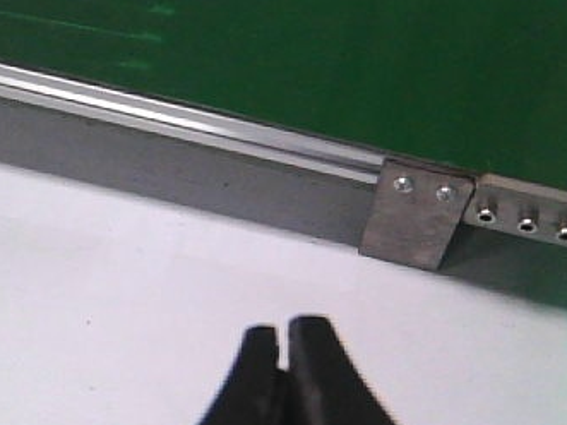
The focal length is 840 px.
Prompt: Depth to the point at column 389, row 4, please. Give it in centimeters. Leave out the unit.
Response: 33.9

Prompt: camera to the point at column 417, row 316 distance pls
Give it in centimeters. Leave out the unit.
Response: 34.9

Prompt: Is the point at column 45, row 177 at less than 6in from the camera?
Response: no

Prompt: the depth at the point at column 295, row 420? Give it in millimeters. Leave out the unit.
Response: 89

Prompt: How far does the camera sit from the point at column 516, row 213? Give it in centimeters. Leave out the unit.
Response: 30.4

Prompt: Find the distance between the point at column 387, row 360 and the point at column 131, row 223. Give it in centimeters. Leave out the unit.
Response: 12.1

